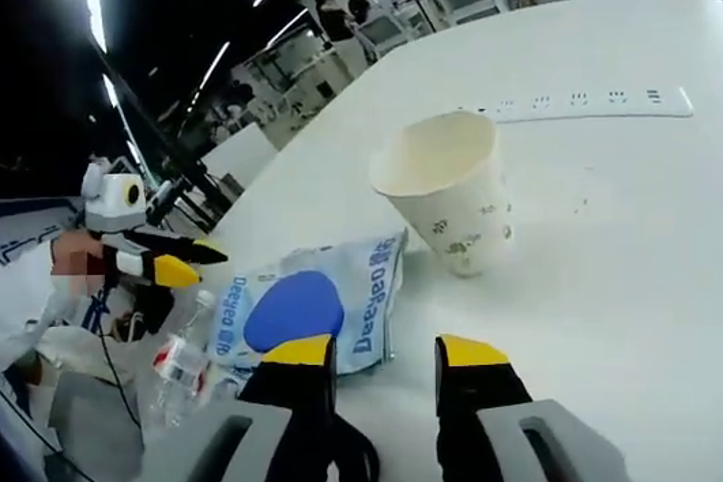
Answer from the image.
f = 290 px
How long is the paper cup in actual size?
about 89 millimeters
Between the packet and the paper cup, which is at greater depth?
the packet
